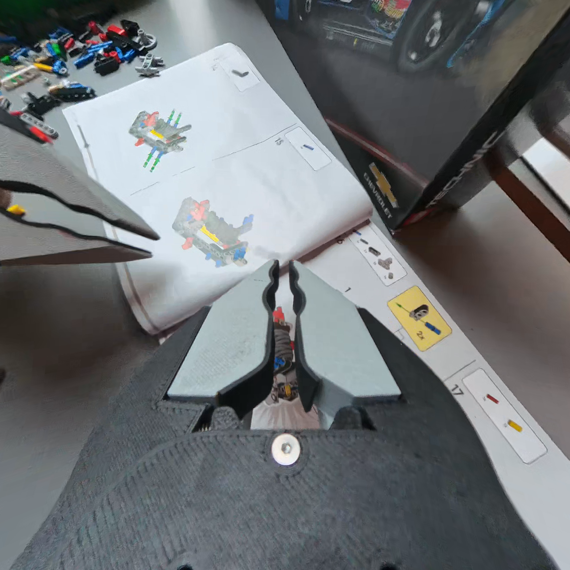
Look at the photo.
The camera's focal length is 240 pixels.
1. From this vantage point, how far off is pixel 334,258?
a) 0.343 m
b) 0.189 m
b
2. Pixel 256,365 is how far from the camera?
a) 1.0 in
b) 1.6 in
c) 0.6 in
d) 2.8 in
d
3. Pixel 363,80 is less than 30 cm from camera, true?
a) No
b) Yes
b
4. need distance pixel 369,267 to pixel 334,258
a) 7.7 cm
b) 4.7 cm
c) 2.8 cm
c
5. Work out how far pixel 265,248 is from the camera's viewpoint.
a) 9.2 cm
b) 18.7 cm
b
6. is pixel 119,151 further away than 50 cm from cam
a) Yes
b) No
b
